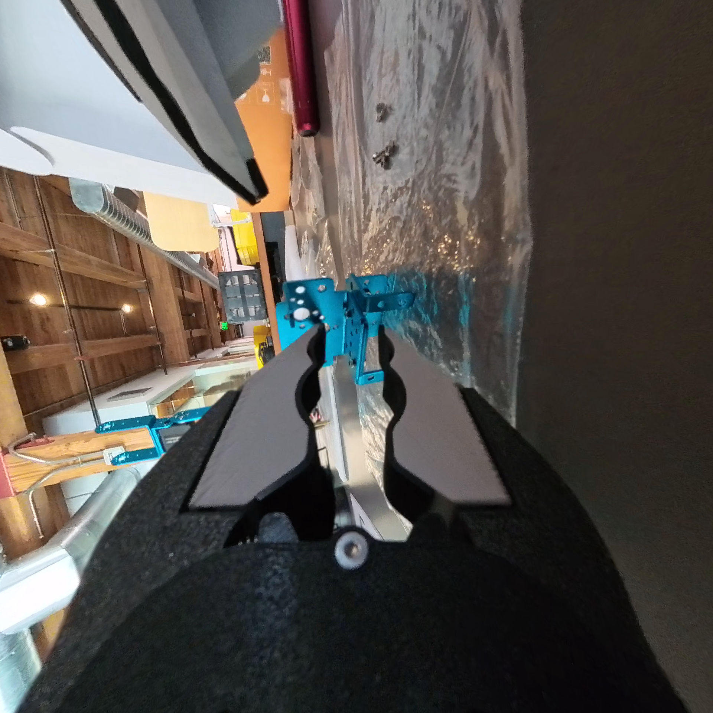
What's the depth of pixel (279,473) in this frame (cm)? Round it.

About 7 cm from the camera.

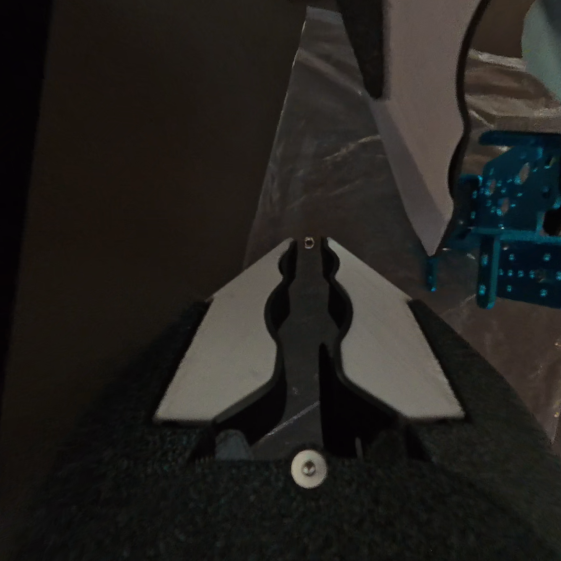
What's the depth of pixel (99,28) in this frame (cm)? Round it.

About 17 cm from the camera.

